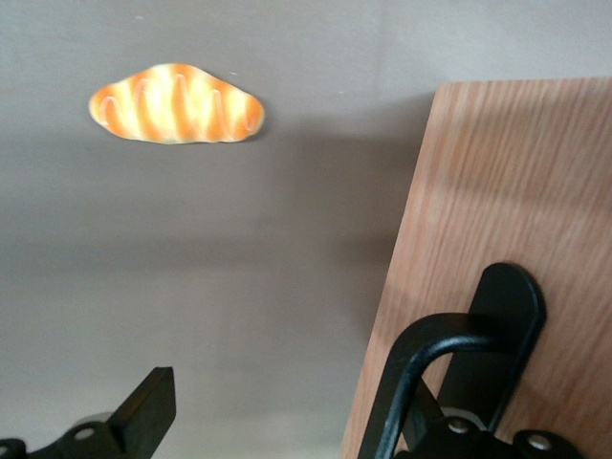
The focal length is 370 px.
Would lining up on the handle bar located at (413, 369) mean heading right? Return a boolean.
True
